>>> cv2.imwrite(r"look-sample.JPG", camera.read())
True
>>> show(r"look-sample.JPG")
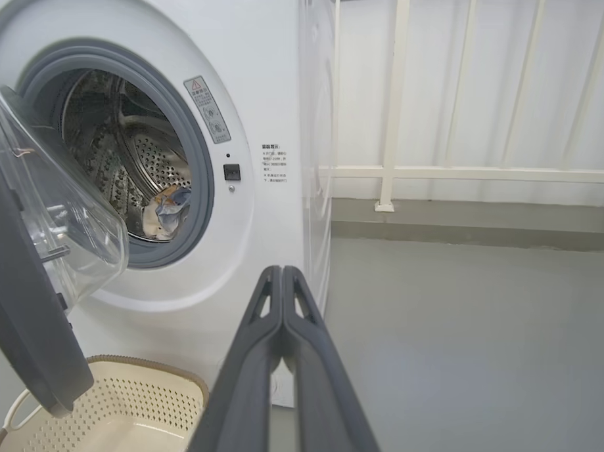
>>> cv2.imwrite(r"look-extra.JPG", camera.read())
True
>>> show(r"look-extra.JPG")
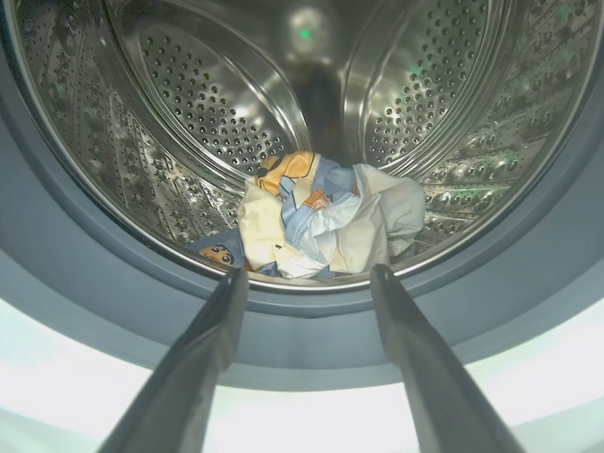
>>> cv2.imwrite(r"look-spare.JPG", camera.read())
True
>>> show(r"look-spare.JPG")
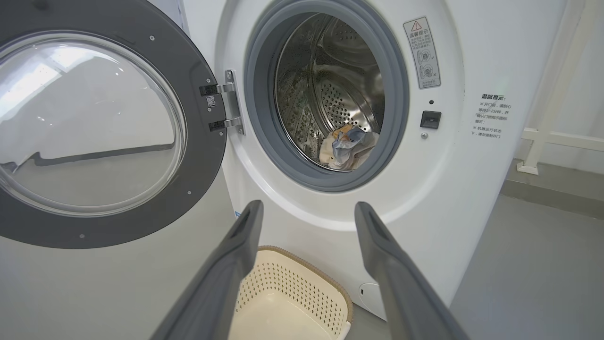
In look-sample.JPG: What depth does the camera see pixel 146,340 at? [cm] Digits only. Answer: 55
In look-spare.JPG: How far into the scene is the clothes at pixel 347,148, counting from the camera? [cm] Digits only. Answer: 52
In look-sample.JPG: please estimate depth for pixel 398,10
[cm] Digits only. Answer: 93
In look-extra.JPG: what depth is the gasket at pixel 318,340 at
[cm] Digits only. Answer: 22
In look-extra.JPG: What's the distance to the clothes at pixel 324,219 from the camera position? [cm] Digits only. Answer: 25
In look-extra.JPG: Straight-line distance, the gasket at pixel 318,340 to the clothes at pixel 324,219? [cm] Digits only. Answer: 9
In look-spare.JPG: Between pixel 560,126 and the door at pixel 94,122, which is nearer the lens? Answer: door at pixel 94,122
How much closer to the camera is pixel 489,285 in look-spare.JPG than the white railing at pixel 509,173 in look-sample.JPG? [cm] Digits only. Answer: 57
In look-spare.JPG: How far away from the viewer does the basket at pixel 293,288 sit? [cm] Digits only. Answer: 54
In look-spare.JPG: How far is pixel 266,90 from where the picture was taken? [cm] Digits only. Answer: 48
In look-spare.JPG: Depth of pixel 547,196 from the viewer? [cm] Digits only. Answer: 81
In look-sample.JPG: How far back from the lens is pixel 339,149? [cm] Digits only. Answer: 118
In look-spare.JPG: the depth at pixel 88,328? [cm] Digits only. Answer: 51
